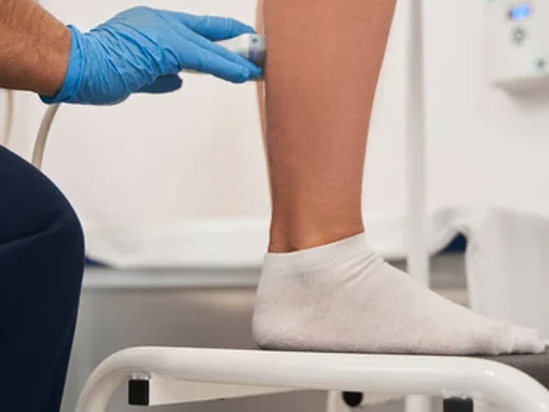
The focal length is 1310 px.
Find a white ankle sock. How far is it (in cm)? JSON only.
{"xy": [368, 307], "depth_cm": 112.9}
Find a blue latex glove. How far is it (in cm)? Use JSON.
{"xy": [148, 55], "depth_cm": 120.2}
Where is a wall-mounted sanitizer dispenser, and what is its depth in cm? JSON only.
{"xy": [532, 25], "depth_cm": 185.4}
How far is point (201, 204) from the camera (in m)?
2.296
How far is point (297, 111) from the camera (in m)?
1.148
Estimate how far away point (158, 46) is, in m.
1.206
